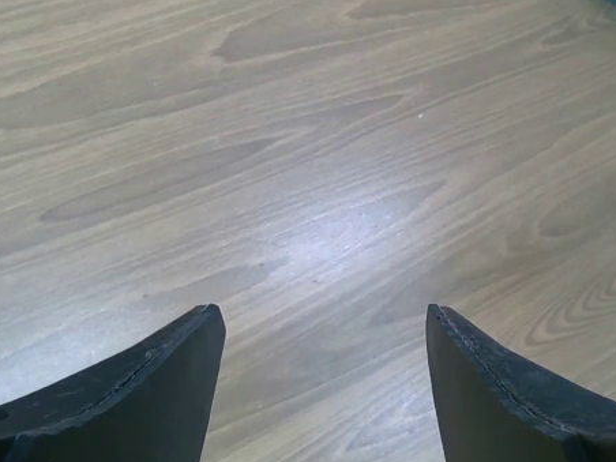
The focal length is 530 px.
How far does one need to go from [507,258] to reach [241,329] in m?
0.206

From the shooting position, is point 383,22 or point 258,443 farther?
point 383,22

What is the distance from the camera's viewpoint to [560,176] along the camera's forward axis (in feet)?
1.390

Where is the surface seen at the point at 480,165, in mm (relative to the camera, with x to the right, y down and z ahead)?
(134, -51, 408)

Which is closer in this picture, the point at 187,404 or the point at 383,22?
the point at 187,404

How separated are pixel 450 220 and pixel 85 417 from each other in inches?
13.68

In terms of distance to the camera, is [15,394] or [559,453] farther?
[15,394]

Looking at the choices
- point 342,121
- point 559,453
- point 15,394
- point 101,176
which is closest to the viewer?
point 559,453

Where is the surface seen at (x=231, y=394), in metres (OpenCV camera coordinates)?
(-0.048, 0.103, 0.333)

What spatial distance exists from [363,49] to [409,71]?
39 mm

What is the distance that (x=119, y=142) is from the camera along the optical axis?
1.155ft

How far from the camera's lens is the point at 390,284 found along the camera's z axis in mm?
371

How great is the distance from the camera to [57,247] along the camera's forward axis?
330mm

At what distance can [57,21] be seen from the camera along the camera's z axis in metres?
0.360

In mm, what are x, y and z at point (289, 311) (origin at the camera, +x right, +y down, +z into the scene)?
(-12, 53, 352)

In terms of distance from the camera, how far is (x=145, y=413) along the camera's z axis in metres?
0.095

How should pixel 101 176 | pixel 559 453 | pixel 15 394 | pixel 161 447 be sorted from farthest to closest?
pixel 101 176 > pixel 15 394 > pixel 161 447 > pixel 559 453

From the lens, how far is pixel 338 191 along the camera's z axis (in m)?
0.378

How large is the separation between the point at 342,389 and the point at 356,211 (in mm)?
122

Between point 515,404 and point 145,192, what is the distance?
0.308 meters

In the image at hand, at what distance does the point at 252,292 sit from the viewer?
35.0cm

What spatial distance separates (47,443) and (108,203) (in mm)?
296

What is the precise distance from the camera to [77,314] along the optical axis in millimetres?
324
